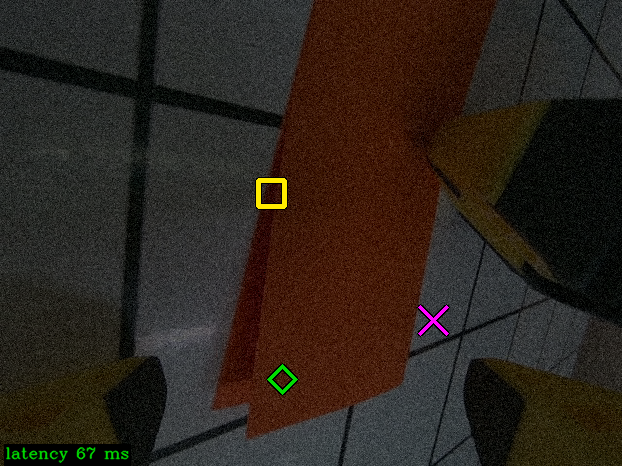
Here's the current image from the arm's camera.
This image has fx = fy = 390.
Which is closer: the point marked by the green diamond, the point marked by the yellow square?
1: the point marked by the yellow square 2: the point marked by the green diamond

1

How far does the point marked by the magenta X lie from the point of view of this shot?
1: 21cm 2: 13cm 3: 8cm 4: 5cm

1

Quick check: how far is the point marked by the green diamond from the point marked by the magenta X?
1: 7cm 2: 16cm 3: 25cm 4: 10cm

4

